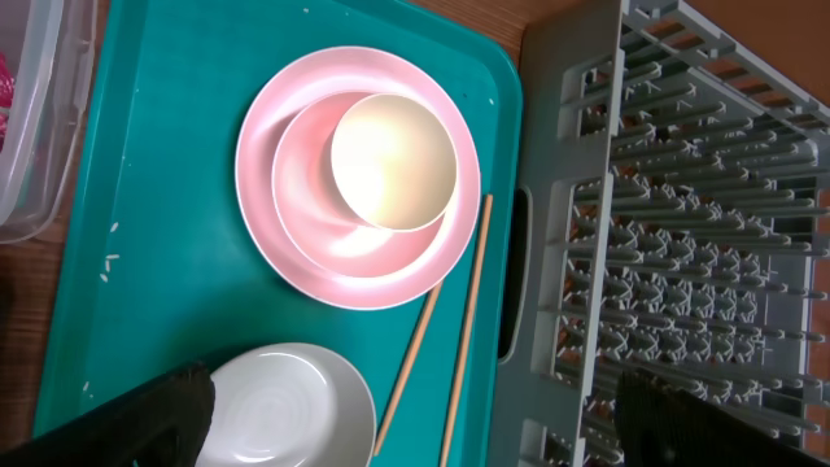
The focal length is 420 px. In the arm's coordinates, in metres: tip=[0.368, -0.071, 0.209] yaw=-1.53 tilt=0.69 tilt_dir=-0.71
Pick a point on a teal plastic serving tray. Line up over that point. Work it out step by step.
Teal plastic serving tray: pixel (191, 302)
Where the gripper would land: (258, 291)
Gap right in the image ≈ -0.040 m
Gap up in the image ≈ -0.005 m
Image right, in the arm's axes = (cos(yaw), sin(yaw)) = (cos(-1.53), sin(-1.53)) = (0.041, -0.999)
Image up, in the arm's axes = (-sin(yaw), cos(yaw)) = (0.999, 0.041)
Move = gap right × image right + gap up × image up = -0.040 × (0.041, -0.999) + (-0.005) × (0.999, 0.041) = (-0.007, 0.040) m
Target = tip + move = (0.368, -0.071) + (-0.007, 0.040) = (0.361, -0.031) m
Length of the move = √((-0.007)² + 0.040²) = 0.041 m
Lined up before moving (within 0.02 m)? 0.041 ≥ 0.02, so no
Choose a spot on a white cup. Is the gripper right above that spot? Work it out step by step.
White cup: pixel (393, 149)
Where the gripper would land: (258, 291)
Gap right in the image ≈ 0.059 m
Gap up in the image ≈ 0.086 m
Image right, in the arm's axes = (cos(yaw), sin(yaw)) = (cos(-1.53), sin(-1.53)) = (0.041, -0.999)
Image up, in the arm's axes = (-sin(yaw), cos(yaw)) = (0.999, 0.041)
Move = gap right × image right + gap up × image up = 0.059 × (0.041, -0.999) + 0.086 × (0.999, 0.041) = (0.088, -0.055) m
Target = tip + move = (0.368, -0.071) + (0.088, -0.055) = (0.456, -0.126) m
Length of the move = √(0.088² + (-0.055)²) = 0.104 m
Lined up (within 0.02 m)? 0.104 ≥ 0.02, so no
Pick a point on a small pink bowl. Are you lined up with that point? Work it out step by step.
Small pink bowl: pixel (358, 251)
Where the gripper would land: (258, 291)
Gap right in the image ≈ 0.065 m
Gap up in the image ≈ 0.027 m
Image right, in the arm's axes = (cos(yaw), sin(yaw)) = (cos(-1.53), sin(-1.53)) = (0.041, -0.999)
Image up, in the arm's axes = (-sin(yaw), cos(yaw)) = (0.999, 0.041)
Move = gap right × image right + gap up × image up = 0.065 × (0.041, -0.999) + 0.027 × (0.999, 0.041) = (0.030, -0.064) m
Target = tip + move = (0.368, -0.071) + (0.030, -0.064) = (0.398, -0.135) m
Length of the move = √(0.030² + (-0.064)²) = 0.071 m
Lined up (within 0.02 m)? 0.071 ≥ 0.02, so no
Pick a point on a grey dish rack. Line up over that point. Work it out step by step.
Grey dish rack: pixel (672, 170)
Where the gripper would land: (258, 291)
Gap right in the image ≈ 0.388 m
Gap up in the image ≈ 0.110 m
Image right, in the arm's axes = (cos(yaw), sin(yaw)) = (cos(-1.53), sin(-1.53)) = (0.041, -0.999)
Image up, in the arm's axes = (-sin(yaw), cos(yaw)) = (0.999, 0.041)
Move = gap right × image right + gap up × image up = 0.388 × (0.041, -0.999) + 0.110 × (0.999, 0.041) = (0.126, -0.383) m
Target = tip + move = (0.368, -0.071) + (0.126, -0.383) = (0.494, -0.454) m
Length of the move = √(0.126² + (-0.383)²) = 0.403 m
Lined up before moving (within 0.02 m)? 0.403 ≥ 0.02, so no
